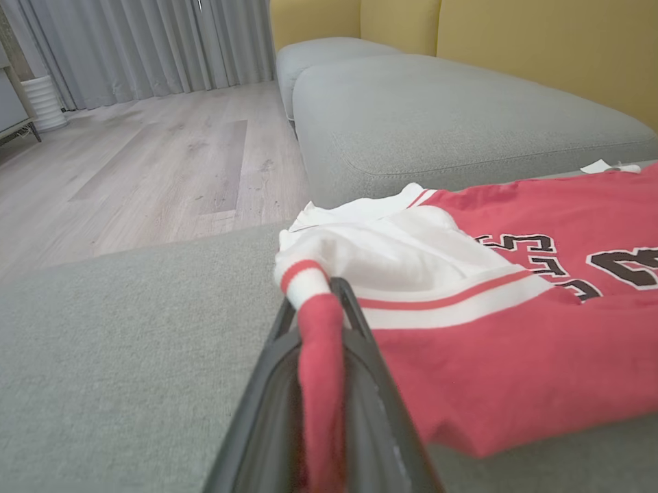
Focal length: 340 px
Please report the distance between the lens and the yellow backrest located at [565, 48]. 31 inches
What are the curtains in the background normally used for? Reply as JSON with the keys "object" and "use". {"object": "curtains", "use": "covering a window to block light and give privacy"}
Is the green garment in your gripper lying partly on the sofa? The garment in my gripper is red and white, not green, and part of it does lie on the sofa.
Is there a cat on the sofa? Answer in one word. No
